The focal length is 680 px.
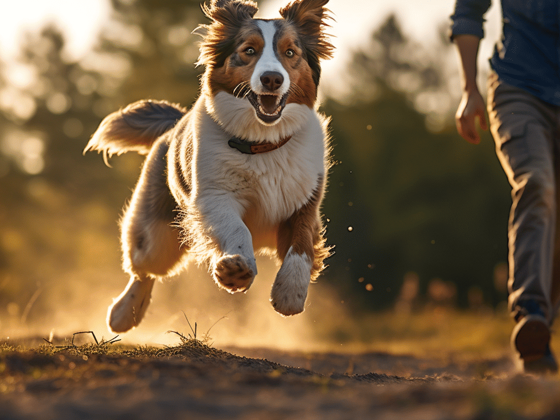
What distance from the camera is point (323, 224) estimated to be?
5017 millimetres

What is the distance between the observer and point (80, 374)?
9.03 ft

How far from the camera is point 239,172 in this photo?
4333mm

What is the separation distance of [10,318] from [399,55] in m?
19.9

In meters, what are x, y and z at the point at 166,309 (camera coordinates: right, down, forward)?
(-1.76, 1.54, 10.75)

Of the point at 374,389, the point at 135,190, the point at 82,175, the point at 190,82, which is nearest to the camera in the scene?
the point at 374,389

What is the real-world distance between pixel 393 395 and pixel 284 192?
2377mm

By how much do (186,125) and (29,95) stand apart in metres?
22.6

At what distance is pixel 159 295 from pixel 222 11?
8114mm

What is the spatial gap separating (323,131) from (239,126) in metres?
0.72

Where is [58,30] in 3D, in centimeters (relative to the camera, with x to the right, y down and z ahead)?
(-867, -705, 2736)

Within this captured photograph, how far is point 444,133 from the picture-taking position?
20.1 m

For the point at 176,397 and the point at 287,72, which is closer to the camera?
the point at 176,397

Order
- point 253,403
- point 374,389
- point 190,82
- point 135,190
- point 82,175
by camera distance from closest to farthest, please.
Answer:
1. point 253,403
2. point 374,389
3. point 135,190
4. point 190,82
5. point 82,175

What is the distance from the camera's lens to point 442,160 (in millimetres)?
19230

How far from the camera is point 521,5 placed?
416 cm

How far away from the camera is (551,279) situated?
4.20 meters

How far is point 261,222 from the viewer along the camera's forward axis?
451cm

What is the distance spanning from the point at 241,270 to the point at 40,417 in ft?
6.30

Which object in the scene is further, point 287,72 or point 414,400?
point 287,72

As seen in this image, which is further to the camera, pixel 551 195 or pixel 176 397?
pixel 551 195

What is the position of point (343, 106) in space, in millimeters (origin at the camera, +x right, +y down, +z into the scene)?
(2036, -3298, 21707)

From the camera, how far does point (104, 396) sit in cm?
216
